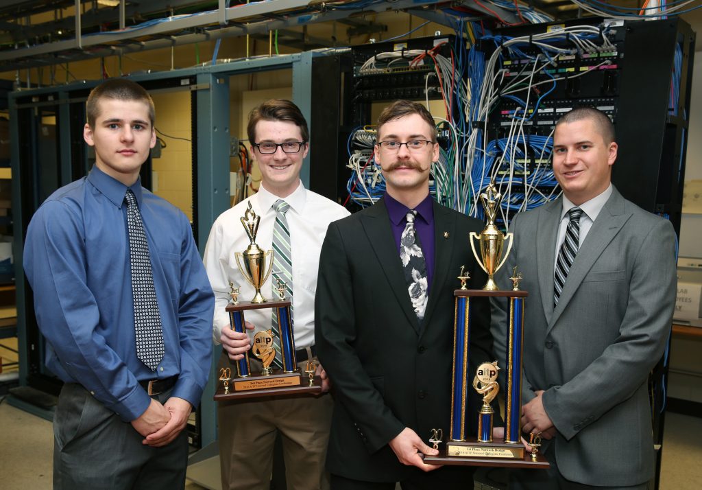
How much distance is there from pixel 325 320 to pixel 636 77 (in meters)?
1.38

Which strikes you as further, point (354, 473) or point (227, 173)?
point (227, 173)

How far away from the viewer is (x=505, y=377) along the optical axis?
5.32 feet

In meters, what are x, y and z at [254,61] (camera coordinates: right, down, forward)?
(-0.48, -0.92, 3.04)

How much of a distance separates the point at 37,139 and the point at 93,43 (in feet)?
4.29

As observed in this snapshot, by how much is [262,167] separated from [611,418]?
4.36 feet

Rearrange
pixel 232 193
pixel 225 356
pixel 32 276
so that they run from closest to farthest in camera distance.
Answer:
1. pixel 32 276
2. pixel 225 356
3. pixel 232 193

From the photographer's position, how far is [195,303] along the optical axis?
6.24ft

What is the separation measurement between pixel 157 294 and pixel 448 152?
4.41 ft

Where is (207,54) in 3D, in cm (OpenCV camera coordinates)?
(-161, -214, 681)

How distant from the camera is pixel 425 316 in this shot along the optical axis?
1.64m

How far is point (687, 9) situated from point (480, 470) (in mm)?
1959

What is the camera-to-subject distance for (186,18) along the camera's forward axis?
3035 millimetres

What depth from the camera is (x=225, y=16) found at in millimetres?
2846

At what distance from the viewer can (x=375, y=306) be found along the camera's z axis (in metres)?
1.68

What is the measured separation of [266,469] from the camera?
2.00m

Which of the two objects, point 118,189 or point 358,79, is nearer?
point 118,189

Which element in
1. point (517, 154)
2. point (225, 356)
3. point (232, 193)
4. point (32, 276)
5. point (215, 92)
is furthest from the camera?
point (232, 193)

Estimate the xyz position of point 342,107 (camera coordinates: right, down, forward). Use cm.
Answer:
(-4, -63, 277)

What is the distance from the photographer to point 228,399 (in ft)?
5.78

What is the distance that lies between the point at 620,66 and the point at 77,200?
72.2 inches

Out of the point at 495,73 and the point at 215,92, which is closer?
the point at 495,73

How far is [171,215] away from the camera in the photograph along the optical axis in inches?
74.9
